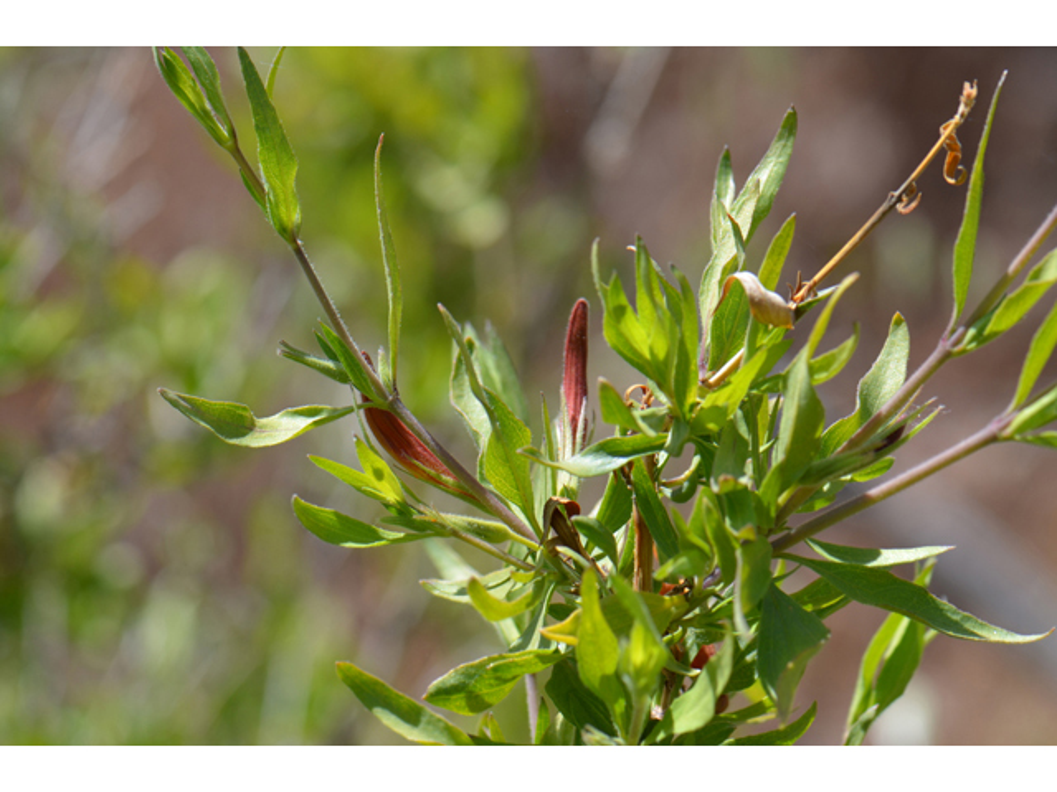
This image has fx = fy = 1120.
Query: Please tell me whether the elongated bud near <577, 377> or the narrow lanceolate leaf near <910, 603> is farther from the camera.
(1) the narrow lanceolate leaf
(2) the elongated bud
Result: 2
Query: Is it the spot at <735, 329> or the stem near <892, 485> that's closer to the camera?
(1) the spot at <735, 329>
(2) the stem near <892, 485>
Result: 2
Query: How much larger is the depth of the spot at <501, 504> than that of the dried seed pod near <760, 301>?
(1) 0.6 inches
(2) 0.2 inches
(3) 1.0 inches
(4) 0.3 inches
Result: 3
